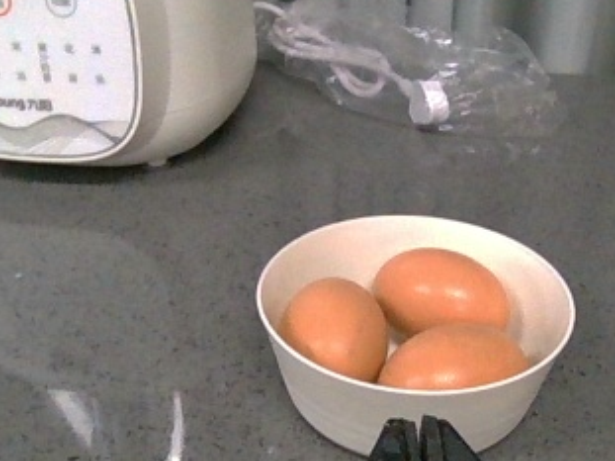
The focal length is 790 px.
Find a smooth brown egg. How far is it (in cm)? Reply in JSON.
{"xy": [335, 325], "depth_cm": 28.9}
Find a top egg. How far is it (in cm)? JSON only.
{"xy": [426, 285], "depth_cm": 31.8}
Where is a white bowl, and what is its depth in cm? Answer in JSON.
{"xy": [347, 408], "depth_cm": 26.6}
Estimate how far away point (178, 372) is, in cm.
32.8
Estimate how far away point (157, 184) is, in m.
0.483
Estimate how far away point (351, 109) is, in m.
0.601
